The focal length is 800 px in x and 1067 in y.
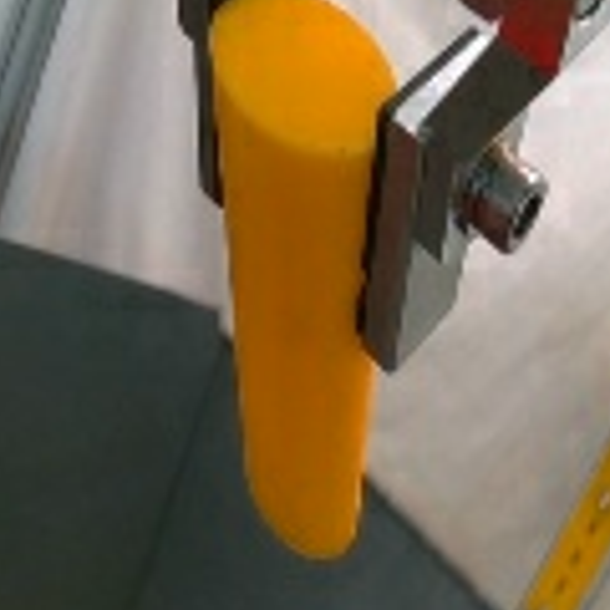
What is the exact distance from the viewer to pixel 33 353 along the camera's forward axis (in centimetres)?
50.8

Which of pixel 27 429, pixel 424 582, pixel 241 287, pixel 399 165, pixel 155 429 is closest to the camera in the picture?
pixel 399 165

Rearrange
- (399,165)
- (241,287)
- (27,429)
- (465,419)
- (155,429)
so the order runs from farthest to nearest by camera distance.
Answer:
1. (465,419)
2. (155,429)
3. (27,429)
4. (241,287)
5. (399,165)

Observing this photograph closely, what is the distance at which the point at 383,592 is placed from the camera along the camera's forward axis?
0.554 meters

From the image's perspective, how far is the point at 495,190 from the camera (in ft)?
0.362

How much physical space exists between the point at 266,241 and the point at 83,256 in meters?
0.822

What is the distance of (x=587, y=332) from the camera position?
61.6cm

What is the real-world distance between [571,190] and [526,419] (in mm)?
138

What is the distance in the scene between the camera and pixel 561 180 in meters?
0.637

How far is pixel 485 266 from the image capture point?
0.653 metres

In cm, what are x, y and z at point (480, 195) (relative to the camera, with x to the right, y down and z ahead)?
(2.4, -1.1, 11.1)

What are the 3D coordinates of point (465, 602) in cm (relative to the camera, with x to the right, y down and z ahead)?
(11.2, 15.6, 55.1)

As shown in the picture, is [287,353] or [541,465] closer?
[287,353]

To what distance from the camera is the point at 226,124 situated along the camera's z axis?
0.124 metres

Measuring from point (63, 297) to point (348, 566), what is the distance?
0.804 ft

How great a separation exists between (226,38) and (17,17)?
923 mm

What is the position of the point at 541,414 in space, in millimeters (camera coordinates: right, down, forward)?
(185, 65, 630)

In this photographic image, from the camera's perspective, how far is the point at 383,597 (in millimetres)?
553

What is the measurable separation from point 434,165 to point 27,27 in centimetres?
93.4

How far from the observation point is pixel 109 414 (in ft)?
1.826

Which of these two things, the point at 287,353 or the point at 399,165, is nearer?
the point at 399,165

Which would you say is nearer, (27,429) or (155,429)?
(27,429)

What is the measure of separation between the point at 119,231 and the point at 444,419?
0.417m
